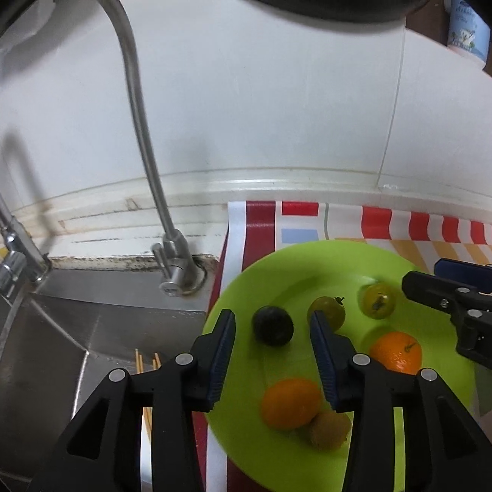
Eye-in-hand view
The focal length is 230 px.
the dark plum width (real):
29 mm
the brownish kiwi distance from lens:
103 mm
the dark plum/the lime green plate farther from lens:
the lime green plate
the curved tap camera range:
114 mm
